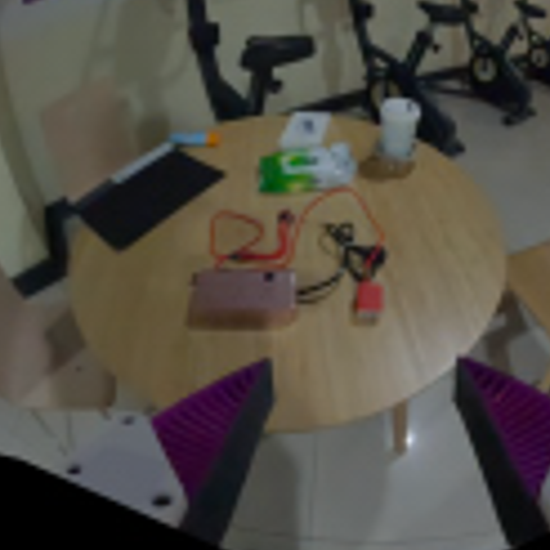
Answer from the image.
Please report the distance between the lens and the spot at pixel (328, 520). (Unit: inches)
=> 42.0in
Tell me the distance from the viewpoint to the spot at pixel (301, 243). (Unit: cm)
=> 71.5cm
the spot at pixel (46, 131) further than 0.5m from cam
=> yes
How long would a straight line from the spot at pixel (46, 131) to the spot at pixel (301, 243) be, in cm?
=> 118.6cm
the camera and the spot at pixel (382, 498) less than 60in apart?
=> yes
